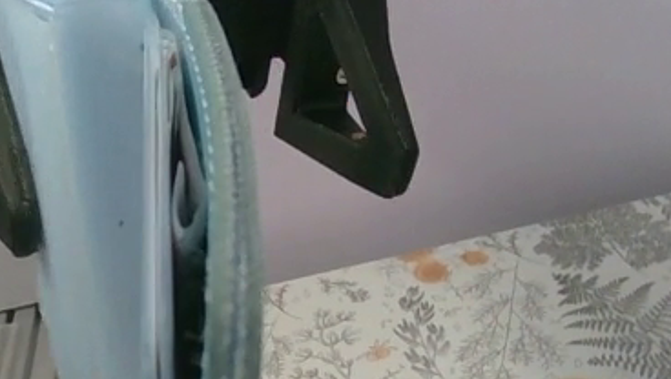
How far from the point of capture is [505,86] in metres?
0.703

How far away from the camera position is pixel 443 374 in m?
0.587

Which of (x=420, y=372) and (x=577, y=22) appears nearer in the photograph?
(x=420, y=372)

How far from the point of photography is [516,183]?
0.752m

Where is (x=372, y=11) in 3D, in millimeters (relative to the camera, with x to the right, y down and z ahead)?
(8, -45, 209)

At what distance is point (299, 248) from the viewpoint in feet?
2.428

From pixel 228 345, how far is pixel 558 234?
0.675 m

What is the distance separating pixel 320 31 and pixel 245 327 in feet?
0.556

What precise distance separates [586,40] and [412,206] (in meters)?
0.193

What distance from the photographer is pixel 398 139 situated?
19.4 centimetres

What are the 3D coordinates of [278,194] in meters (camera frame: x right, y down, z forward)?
(-0.053, 0.005, 0.707)

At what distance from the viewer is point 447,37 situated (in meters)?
0.672

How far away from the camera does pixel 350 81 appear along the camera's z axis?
0.206 m

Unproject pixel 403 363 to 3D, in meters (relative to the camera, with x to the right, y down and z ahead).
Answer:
(0.049, 0.132, 0.601)

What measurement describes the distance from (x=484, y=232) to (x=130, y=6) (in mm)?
696

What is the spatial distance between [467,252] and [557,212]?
0.117 meters

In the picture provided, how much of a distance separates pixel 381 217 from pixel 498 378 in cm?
20.9

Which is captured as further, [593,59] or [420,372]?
[593,59]

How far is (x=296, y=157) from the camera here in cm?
69.1

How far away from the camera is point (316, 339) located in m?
0.637
